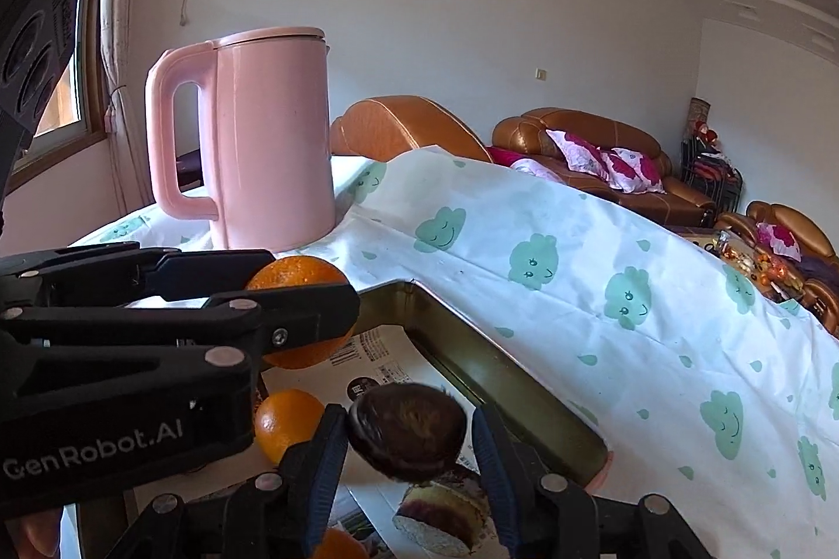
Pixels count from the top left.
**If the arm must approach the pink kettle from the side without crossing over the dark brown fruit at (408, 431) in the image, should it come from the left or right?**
Left.

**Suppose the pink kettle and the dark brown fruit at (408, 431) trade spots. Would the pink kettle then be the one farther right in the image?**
Yes.

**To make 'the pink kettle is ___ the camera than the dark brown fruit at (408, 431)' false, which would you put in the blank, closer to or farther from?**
Closer to.

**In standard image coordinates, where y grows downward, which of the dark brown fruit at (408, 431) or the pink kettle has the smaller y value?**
The pink kettle.

